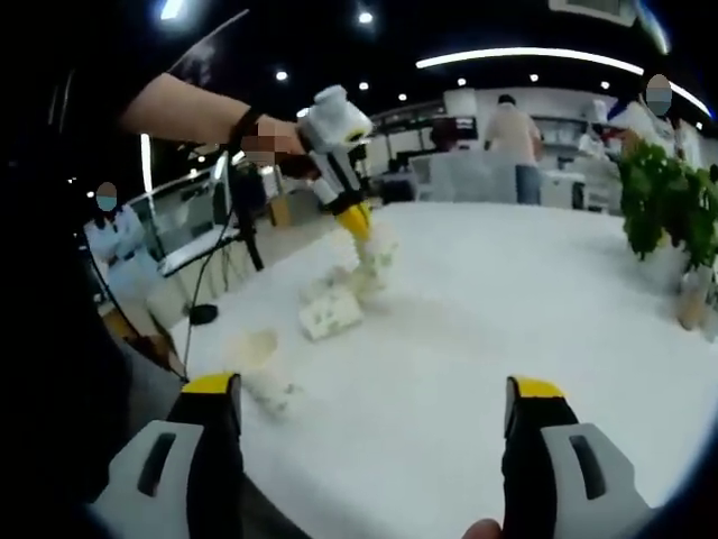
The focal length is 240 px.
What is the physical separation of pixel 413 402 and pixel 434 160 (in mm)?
1171

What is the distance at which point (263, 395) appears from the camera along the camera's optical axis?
0.206m

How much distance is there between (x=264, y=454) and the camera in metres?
0.185

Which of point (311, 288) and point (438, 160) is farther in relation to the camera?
point (438, 160)

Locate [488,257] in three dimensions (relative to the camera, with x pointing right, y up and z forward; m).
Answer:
(0.272, 0.035, 0.505)

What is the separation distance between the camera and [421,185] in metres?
2.295

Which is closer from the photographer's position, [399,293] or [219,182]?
[399,293]

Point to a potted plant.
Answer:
[666,208]

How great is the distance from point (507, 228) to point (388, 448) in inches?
27.55

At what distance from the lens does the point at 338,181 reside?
11.19 inches

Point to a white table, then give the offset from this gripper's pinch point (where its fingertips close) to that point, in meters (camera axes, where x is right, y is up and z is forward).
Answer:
(471,337), offset (0.129, -0.035, 0.175)

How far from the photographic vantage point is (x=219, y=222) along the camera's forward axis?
0.695m

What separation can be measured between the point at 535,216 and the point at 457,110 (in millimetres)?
4715

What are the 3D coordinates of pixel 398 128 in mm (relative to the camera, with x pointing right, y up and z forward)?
(650, 3392, 4843)

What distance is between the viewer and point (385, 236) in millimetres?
319

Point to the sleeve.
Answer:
[101, 67]

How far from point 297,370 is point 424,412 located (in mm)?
184

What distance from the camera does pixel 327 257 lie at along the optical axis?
0.698 metres

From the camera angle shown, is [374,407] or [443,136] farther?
[443,136]

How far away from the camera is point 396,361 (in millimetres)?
295
